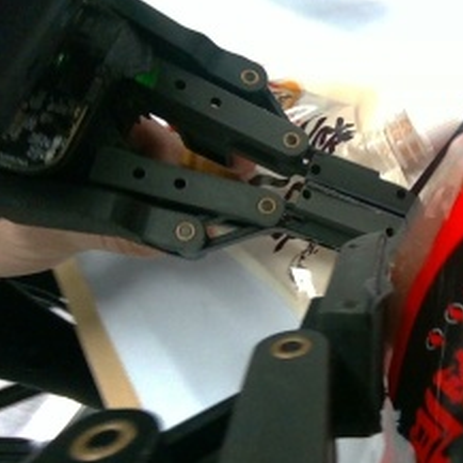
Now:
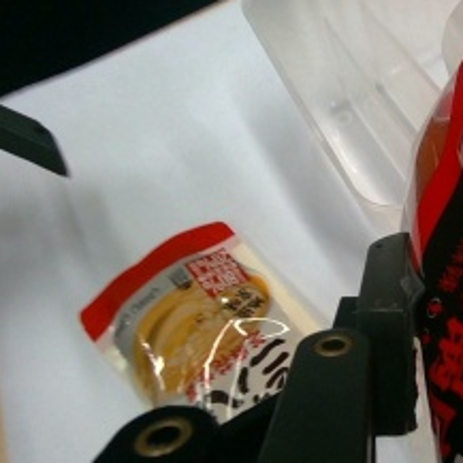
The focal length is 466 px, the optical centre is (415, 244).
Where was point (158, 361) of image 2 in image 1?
hidden
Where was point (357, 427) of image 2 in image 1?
on the gripper
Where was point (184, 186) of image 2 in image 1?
hidden
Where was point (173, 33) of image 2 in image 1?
out of view
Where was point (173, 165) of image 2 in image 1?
hidden
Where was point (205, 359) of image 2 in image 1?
hidden
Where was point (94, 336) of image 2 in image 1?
hidden
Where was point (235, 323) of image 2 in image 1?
hidden
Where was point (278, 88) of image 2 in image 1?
out of view
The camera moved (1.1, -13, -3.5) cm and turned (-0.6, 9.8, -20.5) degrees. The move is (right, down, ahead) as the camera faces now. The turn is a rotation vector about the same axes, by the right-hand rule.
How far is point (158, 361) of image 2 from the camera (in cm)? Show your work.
In image 1: hidden, so can't triangulate
Depth ~ 22.5 cm
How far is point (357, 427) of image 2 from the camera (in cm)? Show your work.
In image 1: it moves with the camera, so can't triangulate
Depth ~ 5.7 cm
